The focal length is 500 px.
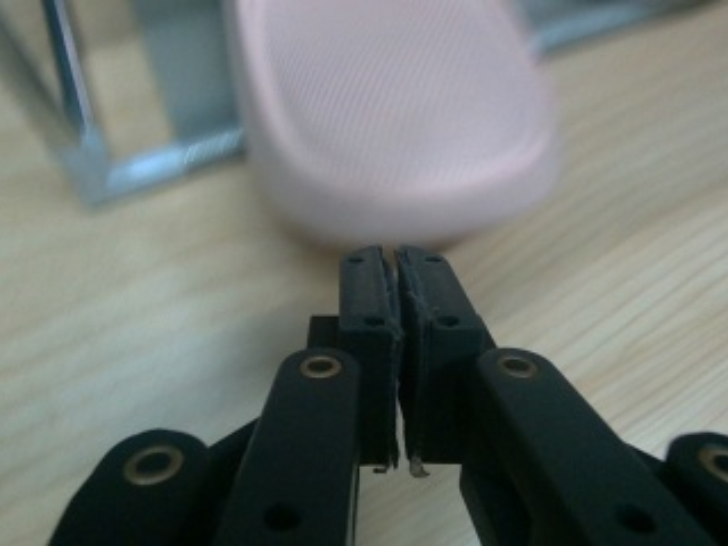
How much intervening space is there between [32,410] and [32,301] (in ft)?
0.11

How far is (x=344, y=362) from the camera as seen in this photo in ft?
0.24

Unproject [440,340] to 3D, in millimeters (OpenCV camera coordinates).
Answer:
(12, 11, 79)

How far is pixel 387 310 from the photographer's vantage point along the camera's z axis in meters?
0.09

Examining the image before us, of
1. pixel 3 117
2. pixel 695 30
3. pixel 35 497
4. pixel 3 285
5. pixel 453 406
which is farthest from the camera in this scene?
pixel 695 30

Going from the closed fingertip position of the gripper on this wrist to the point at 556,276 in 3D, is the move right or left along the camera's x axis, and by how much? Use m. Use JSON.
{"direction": "right", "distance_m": 0.054}

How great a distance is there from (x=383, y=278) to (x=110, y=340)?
0.305 ft

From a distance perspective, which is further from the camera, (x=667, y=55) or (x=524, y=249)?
(x=667, y=55)

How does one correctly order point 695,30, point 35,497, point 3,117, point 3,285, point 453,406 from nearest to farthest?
point 453,406
point 35,497
point 3,285
point 3,117
point 695,30

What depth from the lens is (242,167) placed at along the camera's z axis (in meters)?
0.17

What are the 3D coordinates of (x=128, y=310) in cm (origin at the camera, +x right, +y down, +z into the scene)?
(-7.1, 1.1, 14.6)

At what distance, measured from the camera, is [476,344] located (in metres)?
0.08

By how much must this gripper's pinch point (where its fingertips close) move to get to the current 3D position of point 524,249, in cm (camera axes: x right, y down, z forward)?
(4.6, -1.5, 4.4)

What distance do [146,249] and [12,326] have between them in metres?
0.04

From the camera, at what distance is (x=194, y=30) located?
0.20 metres

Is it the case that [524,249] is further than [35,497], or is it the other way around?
[524,249]

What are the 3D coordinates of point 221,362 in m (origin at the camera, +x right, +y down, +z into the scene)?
(-0.041, 0.026, 0.140)

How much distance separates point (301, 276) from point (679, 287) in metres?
0.12

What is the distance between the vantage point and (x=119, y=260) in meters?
0.15

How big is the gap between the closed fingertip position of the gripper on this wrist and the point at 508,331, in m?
0.05

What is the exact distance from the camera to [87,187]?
15.4 cm

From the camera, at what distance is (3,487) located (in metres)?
0.12

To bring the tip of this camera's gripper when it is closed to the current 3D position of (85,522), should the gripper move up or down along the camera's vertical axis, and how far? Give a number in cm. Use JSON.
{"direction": "down", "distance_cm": 1.8}

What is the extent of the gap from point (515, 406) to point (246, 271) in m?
0.10

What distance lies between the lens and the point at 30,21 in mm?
205

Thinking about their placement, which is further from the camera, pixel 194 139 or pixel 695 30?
pixel 695 30

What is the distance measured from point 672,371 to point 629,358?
0.01 m
